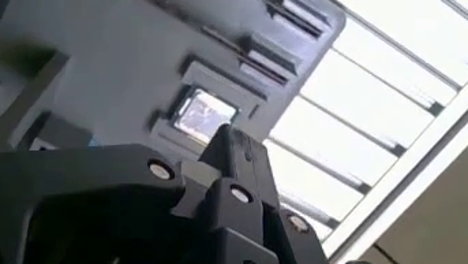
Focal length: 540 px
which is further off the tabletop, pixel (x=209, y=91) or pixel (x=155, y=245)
pixel (x=155, y=245)
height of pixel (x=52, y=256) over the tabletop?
276 millimetres
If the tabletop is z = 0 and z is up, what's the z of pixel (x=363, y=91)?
0 millimetres
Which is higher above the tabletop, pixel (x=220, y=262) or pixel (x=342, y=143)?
pixel (x=220, y=262)
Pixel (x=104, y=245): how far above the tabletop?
266 millimetres
